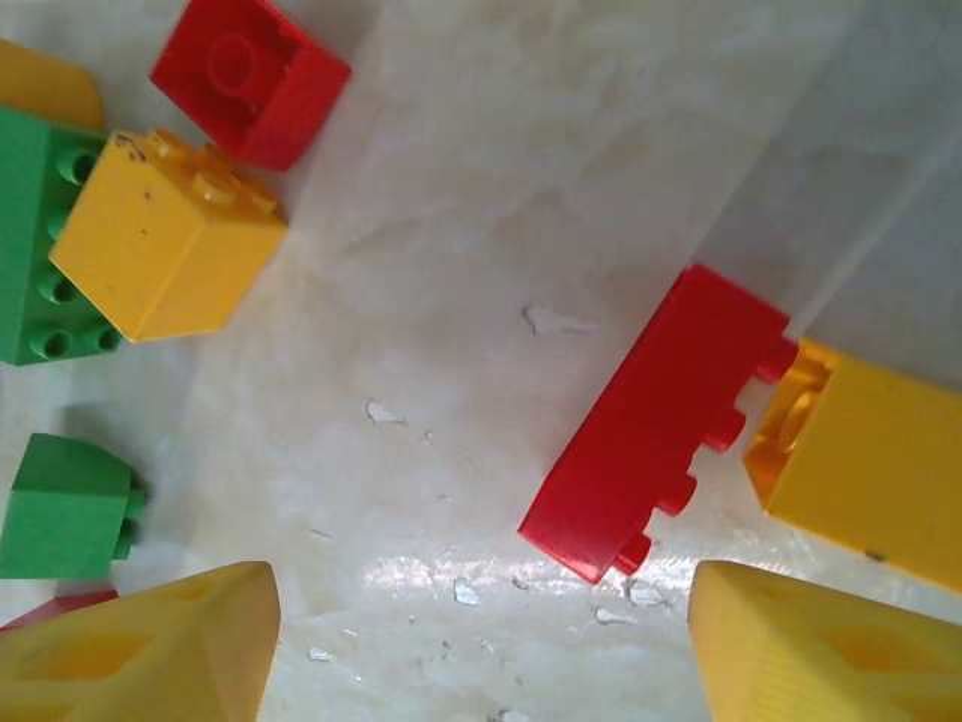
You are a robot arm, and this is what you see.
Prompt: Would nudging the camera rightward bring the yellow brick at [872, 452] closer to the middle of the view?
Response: yes

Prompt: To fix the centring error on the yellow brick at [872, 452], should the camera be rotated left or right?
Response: right

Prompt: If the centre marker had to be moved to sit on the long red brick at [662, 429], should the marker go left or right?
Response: right

